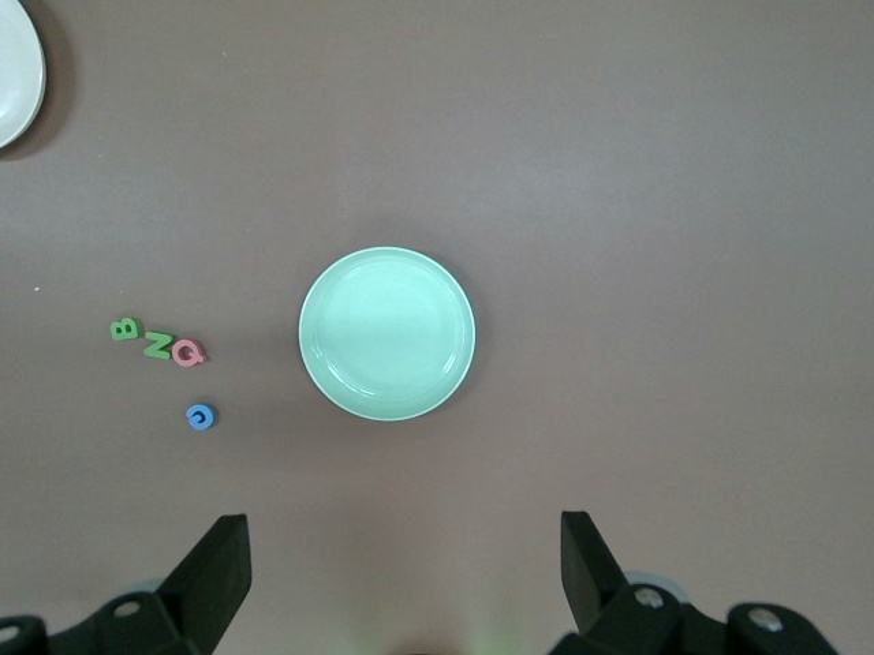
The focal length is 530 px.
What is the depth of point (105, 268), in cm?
61.5
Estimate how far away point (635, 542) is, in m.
0.650
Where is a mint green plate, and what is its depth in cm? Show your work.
Position in the image: (387, 317)
Opposite edges: (299, 333), (474, 333)
Span in pixels = 474 - 299 = 175 px
Real span ≈ 19.7 cm
Distance from the camera = focal length · real span / span in pixels = 530 · 19.7 / 175 = 59.7 cm
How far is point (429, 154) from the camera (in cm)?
58.6
